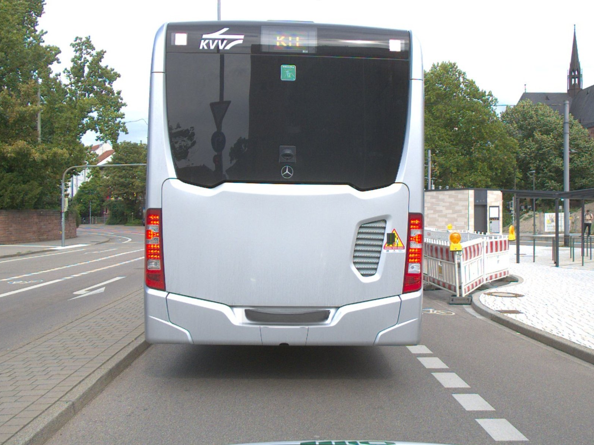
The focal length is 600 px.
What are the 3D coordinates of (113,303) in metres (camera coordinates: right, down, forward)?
(-3.10, 1.31, 10.26)

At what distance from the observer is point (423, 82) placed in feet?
17.2

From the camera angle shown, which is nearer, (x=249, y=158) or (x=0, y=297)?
(x=249, y=158)

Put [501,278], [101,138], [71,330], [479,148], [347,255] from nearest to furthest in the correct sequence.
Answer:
[347,255], [71,330], [501,278], [101,138], [479,148]

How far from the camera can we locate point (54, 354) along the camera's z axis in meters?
6.31

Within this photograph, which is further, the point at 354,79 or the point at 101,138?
the point at 101,138

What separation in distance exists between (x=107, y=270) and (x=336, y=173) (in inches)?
640

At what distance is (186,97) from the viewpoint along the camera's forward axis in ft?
16.7

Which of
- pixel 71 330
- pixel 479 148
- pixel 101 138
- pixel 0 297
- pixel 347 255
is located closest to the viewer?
pixel 347 255

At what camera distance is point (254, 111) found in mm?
5169

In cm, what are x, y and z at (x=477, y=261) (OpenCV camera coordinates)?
(384, 79, 1263)

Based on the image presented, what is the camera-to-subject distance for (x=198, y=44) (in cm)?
514

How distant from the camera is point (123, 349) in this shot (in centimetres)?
647

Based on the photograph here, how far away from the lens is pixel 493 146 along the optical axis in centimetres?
7652

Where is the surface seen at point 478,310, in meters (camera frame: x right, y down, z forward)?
(3.16, 1.45, 10.33)

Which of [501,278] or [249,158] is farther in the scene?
[501,278]

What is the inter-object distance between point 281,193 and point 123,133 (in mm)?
44049

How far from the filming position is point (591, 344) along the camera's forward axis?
701 centimetres

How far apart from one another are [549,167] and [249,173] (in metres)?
77.6

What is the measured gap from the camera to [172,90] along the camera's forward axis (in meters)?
5.21

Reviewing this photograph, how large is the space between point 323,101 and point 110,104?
46136 mm

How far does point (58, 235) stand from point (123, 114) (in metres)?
11.6

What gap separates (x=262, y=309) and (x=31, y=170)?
46873 mm
